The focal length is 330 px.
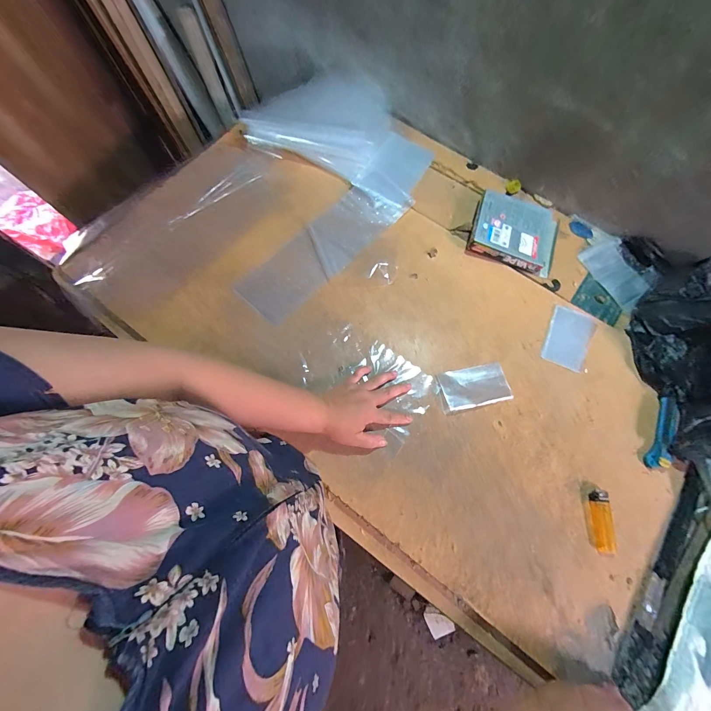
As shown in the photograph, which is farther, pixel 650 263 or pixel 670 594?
pixel 650 263

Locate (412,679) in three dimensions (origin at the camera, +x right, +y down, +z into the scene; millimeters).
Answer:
(181, 1035, 1052)

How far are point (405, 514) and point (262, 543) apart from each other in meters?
0.30

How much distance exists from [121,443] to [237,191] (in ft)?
1.95

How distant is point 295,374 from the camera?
53.2cm

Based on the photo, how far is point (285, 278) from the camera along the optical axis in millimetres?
599

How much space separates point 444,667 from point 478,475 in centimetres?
101.2

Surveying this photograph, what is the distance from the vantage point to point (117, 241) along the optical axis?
0.59 metres

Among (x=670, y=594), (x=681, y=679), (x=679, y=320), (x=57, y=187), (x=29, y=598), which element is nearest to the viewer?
(x=29, y=598)

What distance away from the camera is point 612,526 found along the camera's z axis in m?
0.46

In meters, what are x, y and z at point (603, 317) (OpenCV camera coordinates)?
(0.450, -0.069, 0.598)

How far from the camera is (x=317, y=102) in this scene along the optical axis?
26.11 inches

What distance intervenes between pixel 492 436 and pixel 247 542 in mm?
410

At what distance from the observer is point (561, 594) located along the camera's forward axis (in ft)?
1.43

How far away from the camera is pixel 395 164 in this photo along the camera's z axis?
2.327 ft

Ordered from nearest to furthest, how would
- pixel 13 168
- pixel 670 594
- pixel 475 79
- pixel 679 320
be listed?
pixel 670 594 < pixel 679 320 < pixel 475 79 < pixel 13 168

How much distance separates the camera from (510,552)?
452 mm

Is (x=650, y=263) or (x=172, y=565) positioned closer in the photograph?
(x=172, y=565)

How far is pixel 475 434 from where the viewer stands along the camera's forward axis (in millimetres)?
509

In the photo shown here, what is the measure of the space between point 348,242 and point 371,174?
16.2 centimetres

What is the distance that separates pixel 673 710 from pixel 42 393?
695 mm

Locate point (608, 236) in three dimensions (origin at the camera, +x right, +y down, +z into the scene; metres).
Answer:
(0.499, -0.235, 0.652)

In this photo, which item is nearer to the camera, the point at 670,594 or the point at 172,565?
the point at 172,565
